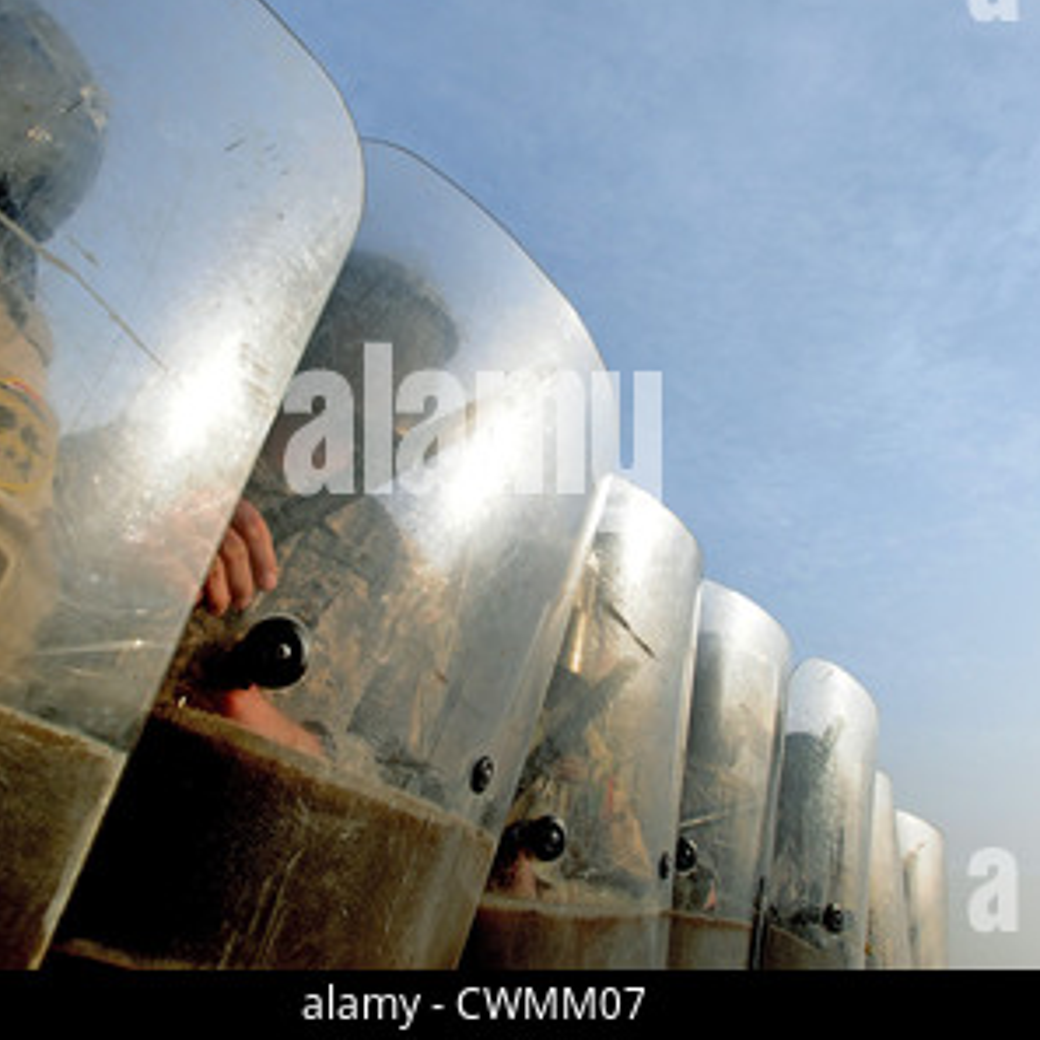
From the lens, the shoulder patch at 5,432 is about 702 millimetres away.
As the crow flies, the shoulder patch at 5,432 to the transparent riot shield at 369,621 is 406 millimetres.
